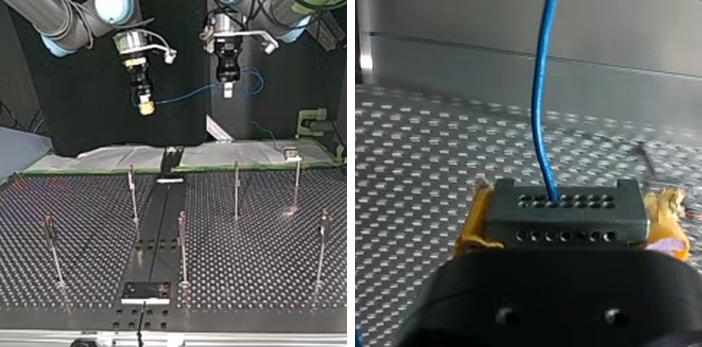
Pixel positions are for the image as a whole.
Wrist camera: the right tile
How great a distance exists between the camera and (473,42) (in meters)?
0.432

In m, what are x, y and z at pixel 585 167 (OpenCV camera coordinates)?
(0.061, -0.007, 0.462)

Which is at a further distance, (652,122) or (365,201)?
(365,201)

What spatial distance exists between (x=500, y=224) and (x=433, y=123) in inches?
14.67

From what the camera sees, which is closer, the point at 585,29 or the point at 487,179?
the point at 585,29

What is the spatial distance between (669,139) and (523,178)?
161mm

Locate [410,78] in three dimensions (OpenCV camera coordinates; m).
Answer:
(-0.119, -0.096, 0.453)

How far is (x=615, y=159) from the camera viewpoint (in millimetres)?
455

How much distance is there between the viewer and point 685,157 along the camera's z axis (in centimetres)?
44.4

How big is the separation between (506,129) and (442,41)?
0.346 feet

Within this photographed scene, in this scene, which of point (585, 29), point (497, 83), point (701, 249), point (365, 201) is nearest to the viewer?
point (585, 29)

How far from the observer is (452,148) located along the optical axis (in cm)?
47.4

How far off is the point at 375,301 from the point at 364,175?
0.168m

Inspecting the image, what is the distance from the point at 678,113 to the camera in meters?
0.430

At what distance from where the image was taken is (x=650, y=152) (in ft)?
1.466

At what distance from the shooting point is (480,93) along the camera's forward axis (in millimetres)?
449

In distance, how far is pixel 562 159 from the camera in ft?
1.517

